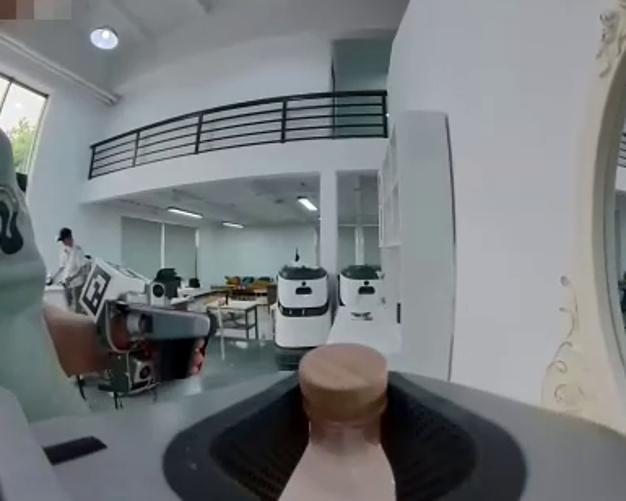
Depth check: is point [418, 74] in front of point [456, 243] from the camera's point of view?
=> No.
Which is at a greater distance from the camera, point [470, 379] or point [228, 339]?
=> point [228, 339]
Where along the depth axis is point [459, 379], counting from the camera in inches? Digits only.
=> 34.5
